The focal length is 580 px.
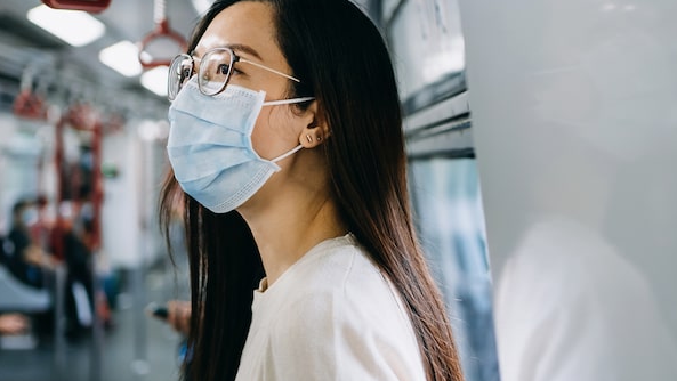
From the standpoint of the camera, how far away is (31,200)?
6.87 m

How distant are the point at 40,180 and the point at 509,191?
6341mm

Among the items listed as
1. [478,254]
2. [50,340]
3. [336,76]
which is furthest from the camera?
[50,340]

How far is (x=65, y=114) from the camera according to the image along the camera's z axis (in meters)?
4.02

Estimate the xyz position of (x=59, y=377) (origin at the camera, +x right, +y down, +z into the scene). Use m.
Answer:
(-1.62, 1.08, 3.48)

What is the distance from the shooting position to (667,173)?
626 mm

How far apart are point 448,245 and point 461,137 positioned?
919mm

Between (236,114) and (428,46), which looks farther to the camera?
(428,46)

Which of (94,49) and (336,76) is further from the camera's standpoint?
(94,49)

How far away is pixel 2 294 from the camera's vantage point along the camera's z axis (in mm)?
6857

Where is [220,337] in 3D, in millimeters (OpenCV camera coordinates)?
(-232, 290, 1173)

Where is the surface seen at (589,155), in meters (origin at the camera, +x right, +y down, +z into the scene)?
(0.34, -0.05, 0.76)

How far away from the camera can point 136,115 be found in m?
6.35

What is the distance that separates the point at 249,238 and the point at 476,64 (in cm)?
58

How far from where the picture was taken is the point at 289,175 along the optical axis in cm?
95

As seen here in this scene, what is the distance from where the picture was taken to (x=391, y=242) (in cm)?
87

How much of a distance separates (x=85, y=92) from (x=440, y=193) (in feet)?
11.1

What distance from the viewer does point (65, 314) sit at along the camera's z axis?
22.1 feet

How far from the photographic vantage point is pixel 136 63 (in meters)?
4.41

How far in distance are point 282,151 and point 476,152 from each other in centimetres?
39

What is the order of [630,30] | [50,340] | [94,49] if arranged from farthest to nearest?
[50,340], [94,49], [630,30]

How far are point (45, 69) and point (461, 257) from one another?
3.26 metres

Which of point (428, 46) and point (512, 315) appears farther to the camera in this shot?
point (428, 46)
